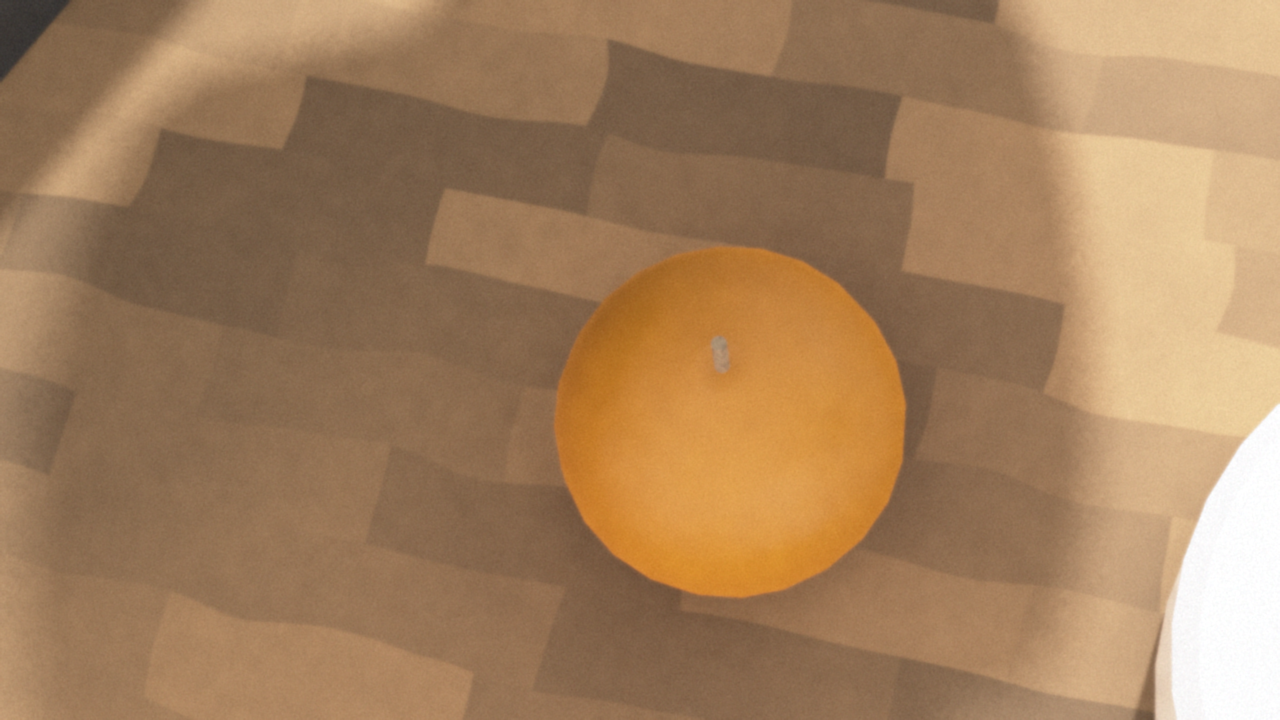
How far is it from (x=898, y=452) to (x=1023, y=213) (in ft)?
0.232

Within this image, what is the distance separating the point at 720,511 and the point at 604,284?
0.080 metres

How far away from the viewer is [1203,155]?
0.500 metres

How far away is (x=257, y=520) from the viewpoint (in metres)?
0.489

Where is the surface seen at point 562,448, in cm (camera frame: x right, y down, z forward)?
(-1.3, 1.5, 45.2)

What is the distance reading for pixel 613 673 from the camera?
47.4cm

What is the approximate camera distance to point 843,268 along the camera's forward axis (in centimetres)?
49.7

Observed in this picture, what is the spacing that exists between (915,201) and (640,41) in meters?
0.063

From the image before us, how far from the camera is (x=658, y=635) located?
0.475m

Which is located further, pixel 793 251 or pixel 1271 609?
pixel 793 251

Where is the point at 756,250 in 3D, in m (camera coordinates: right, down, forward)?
(0.020, -0.019, 0.455)

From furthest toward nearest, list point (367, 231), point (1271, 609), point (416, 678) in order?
point (367, 231)
point (416, 678)
point (1271, 609)

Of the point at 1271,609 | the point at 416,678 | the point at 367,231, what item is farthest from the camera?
the point at 367,231

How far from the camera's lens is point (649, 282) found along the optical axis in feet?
1.469

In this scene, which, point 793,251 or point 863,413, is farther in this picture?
point 793,251

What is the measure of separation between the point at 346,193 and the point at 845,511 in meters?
0.128

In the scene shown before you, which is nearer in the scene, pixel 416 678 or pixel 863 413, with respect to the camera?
pixel 863 413

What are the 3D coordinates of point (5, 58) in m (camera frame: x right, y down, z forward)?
(-0.123, -0.059, 0.519)

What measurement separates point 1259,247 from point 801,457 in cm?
11.3

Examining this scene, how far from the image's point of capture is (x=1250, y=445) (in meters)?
0.446

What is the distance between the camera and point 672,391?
1.422ft

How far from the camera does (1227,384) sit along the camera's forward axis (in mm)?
483

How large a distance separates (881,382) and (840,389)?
1.1 cm
